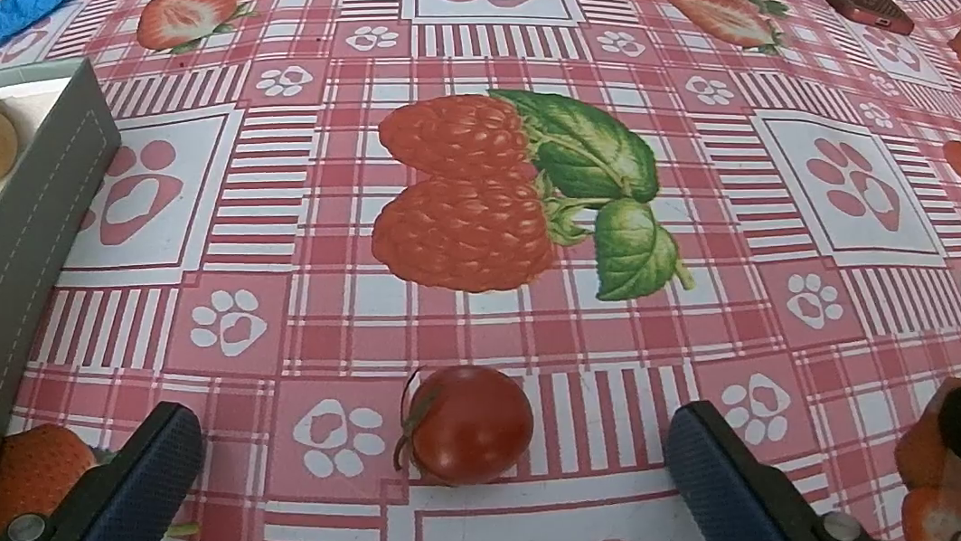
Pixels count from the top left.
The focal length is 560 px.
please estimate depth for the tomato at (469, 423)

The depth is 0.097 m.

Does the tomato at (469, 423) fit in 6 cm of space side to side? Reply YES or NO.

YES

